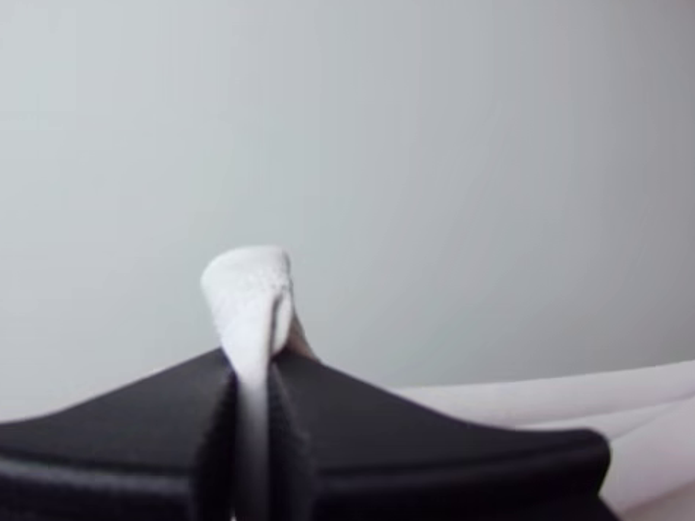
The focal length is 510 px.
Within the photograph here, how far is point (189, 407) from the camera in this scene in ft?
0.21

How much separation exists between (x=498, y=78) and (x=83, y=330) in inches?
21.62

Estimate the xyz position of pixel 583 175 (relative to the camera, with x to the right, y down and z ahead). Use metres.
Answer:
(0.310, -0.101, 0.598)

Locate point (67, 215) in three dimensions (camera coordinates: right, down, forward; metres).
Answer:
(-0.279, -0.043, 0.452)

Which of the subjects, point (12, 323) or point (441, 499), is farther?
point (12, 323)

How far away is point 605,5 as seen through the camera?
1.930ft

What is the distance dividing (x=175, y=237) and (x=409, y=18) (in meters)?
0.36

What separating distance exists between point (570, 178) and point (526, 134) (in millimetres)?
84

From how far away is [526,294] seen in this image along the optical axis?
1.944ft

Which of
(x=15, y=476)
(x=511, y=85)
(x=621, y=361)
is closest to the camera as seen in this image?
(x=15, y=476)

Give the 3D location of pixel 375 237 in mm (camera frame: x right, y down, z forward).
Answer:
(31, -25, 541)

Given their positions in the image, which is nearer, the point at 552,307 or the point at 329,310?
the point at 329,310

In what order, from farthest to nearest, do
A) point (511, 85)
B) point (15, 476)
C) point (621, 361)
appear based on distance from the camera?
point (621, 361) > point (511, 85) > point (15, 476)

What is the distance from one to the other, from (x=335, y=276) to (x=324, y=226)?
0.05 metres

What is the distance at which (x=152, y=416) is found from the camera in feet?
0.19

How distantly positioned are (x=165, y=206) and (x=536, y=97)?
1.497ft

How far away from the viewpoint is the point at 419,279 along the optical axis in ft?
1.83

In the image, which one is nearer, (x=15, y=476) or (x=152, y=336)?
(x=15, y=476)

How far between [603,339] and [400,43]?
0.47 meters

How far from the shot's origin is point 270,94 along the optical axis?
0.50 meters

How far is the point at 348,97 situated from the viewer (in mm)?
521

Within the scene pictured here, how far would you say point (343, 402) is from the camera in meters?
0.07

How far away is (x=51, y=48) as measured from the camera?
1.423 ft
